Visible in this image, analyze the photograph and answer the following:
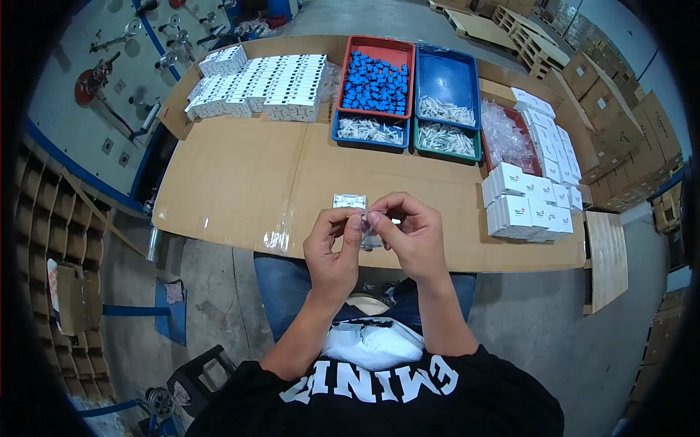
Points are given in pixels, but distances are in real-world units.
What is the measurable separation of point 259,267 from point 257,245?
78 millimetres

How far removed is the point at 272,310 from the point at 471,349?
471mm

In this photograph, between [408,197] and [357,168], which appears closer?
[408,197]

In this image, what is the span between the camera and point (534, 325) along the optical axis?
1.092m

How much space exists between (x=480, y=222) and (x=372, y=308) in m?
0.413

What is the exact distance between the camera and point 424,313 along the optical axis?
0.317 meters

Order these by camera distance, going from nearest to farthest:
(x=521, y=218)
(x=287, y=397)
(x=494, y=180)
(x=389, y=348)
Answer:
(x=287, y=397), (x=389, y=348), (x=521, y=218), (x=494, y=180)

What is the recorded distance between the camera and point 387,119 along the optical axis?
2.252 ft

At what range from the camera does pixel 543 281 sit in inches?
46.63

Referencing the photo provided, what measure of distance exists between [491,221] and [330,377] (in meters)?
0.578

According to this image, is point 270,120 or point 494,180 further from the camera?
point 270,120

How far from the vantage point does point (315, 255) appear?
0.261m

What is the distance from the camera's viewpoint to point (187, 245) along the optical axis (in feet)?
4.159

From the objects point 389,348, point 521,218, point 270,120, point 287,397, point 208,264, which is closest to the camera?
point 287,397

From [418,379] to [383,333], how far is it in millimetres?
137

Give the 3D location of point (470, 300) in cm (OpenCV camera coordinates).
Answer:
(32.9, 25.6, 54.8)

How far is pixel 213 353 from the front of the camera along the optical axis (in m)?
1.049

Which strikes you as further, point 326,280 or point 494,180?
point 494,180

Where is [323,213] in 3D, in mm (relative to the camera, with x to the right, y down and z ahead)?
(-38, 3, 260)

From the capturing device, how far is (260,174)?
647 millimetres

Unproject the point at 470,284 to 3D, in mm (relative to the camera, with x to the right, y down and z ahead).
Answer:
(330, 212, 561)

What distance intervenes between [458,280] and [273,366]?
50.6 cm

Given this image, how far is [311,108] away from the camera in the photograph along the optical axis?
641mm
